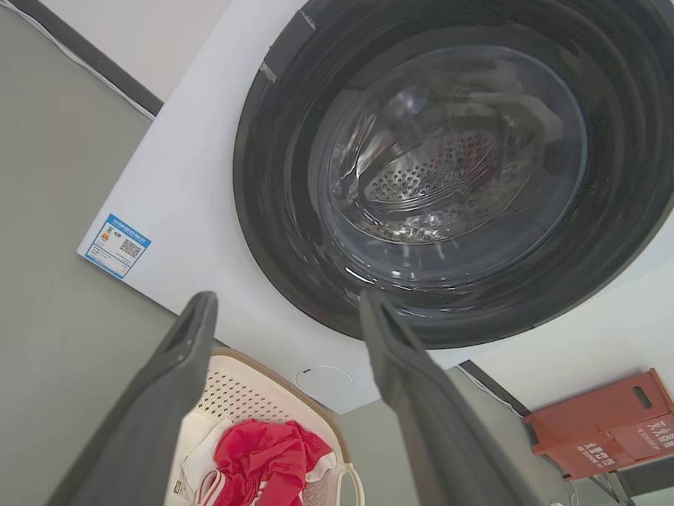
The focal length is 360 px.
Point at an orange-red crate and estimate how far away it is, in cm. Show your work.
Pixel: (611, 424)
Opposite edges: (597, 388), (624, 468)
Apparent size = √((624 − 597)² + (468 − 388)²) = 84 px
Real size ≈ 28.8 cm
Distance = focal length × real size / apparent size = 360 × 28.8 / 84 = 123.4 cm
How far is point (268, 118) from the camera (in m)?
0.38
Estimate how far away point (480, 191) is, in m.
0.47
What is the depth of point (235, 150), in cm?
40.8
